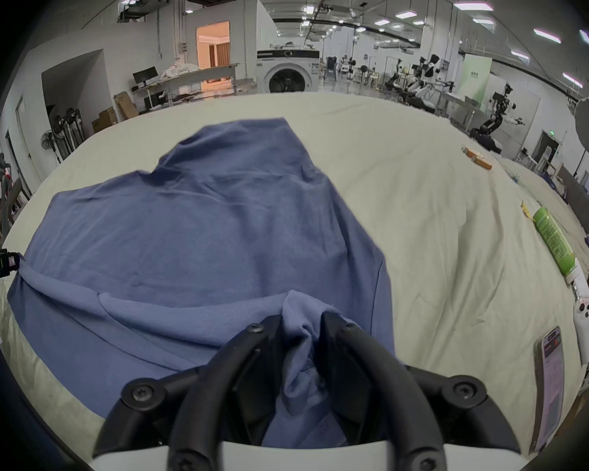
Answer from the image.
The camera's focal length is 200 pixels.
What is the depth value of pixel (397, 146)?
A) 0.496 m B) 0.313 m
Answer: B
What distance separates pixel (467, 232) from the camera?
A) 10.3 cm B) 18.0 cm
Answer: B
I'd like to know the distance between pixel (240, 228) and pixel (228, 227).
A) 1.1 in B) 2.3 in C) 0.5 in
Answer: C
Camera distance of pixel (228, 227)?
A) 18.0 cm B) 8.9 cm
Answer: A
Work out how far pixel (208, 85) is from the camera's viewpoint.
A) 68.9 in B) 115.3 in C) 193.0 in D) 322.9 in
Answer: C
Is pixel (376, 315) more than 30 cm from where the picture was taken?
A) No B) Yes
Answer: A
